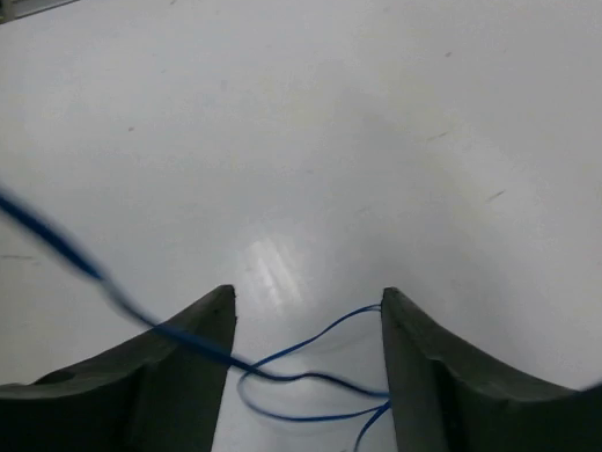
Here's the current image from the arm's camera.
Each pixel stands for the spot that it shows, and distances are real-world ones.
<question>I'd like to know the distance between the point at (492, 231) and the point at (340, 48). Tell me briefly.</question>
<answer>20.7 cm</answer>
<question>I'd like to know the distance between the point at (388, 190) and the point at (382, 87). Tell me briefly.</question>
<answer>10.0 cm</answer>
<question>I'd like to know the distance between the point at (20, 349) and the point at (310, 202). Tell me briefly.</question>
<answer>20.6 cm</answer>
